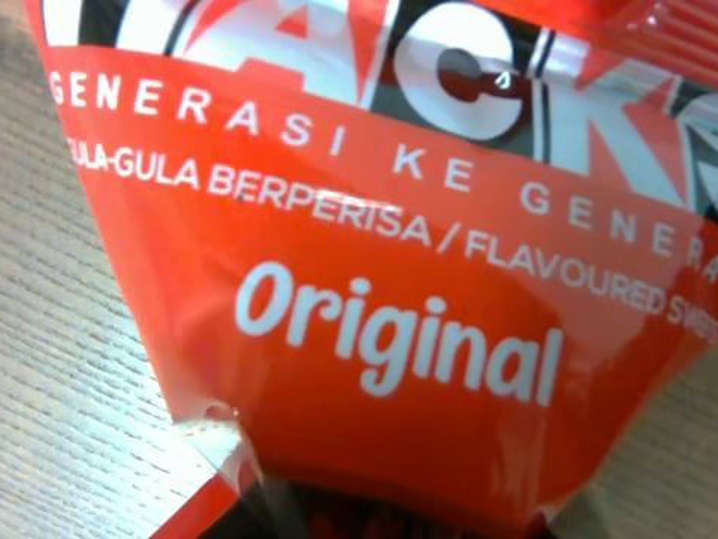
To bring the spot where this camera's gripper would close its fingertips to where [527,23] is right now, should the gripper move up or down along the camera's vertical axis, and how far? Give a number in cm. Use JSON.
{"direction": "up", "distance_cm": 7.9}

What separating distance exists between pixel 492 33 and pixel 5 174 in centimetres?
11.0

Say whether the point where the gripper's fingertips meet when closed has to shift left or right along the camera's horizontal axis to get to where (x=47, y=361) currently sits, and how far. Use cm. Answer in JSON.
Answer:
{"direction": "left", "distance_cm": 8.1}

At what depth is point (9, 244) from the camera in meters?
0.117

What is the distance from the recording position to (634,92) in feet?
0.287

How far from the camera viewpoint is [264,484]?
66mm

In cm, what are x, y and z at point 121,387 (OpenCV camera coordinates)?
(-5.9, 2.9, 12.2)

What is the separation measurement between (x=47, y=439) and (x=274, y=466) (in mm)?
90

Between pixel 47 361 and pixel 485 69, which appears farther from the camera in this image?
pixel 47 361

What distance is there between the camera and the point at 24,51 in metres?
0.105

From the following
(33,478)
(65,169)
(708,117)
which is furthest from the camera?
(33,478)

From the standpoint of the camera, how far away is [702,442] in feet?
0.338

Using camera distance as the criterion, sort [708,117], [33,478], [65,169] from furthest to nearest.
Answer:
[33,478] > [65,169] > [708,117]

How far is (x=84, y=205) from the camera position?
112 millimetres

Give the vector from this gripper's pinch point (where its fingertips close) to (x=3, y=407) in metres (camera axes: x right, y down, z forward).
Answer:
(-0.096, 0.002, 0.034)

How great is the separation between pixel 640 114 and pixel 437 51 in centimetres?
3.9

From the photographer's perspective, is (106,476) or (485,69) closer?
(485,69)

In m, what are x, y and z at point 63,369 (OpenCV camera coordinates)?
(-0.074, 0.025, 0.123)

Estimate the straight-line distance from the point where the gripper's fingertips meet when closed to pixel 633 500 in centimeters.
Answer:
6.5

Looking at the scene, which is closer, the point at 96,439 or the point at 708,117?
the point at 708,117

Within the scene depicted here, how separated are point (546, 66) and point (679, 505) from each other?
0.101 m

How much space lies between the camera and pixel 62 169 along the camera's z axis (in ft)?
0.363

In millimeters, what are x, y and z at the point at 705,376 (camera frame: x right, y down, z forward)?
(74, 23, 99)

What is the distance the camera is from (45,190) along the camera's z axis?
0.369ft

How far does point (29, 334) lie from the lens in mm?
123

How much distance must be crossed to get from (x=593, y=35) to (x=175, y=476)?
13.8 centimetres
